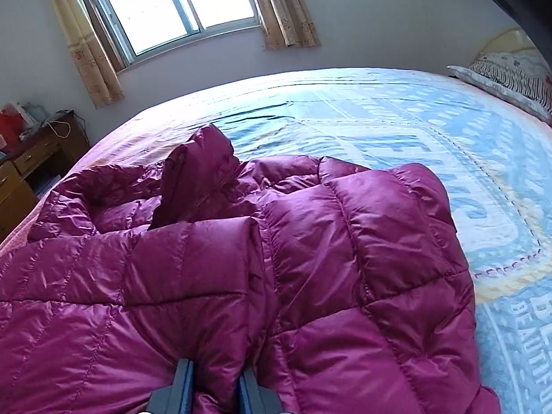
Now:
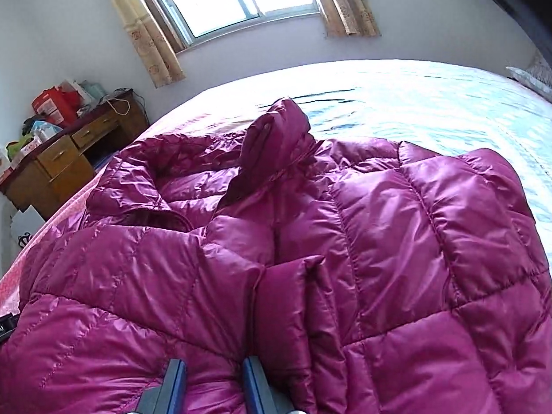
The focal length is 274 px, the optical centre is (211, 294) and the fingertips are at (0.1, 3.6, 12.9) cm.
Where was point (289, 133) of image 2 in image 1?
[208, 160]
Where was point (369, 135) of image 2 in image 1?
[293, 152]
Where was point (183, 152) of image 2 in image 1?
[117, 182]
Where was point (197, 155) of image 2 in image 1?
[130, 184]
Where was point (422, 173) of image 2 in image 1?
[348, 184]
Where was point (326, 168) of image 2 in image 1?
[247, 190]
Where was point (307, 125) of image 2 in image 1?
[230, 148]
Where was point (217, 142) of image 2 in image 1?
[148, 171]
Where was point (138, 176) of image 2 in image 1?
[74, 208]
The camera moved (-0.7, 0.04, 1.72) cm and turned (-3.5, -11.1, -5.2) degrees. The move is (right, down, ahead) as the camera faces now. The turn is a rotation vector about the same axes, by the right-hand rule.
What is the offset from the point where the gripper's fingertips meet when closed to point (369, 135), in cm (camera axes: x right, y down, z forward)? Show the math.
Same point in image 1: (293, 152)
Lens distortion: too large to triangulate
Depth ≈ 20.1 cm
Right of the camera ≈ 15.4 cm
Down from the camera ≈ -15.5 cm
Offset = (right, down, depth) - fingertips = (15.4, -15.5, 20.1) - (0.1, 3.6, 12.9) = (15.3, -19.1, 7.2) cm
Would the fingertips close on that exact spot? no
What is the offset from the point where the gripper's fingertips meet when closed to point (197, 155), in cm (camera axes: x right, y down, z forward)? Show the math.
Same point in image 1: (130, 184)
Lens distortion: too large to triangulate
Depth ≈ 26.8 cm
Right of the camera ≈ -1.5 cm
Down from the camera ≈ -15.0 cm
Offset = (right, down, depth) - fingertips = (-1.5, -15.0, 26.8) - (0.1, 3.6, 12.9) = (-1.6, -18.6, 13.9) cm
Would the fingertips close on that exact spot? no
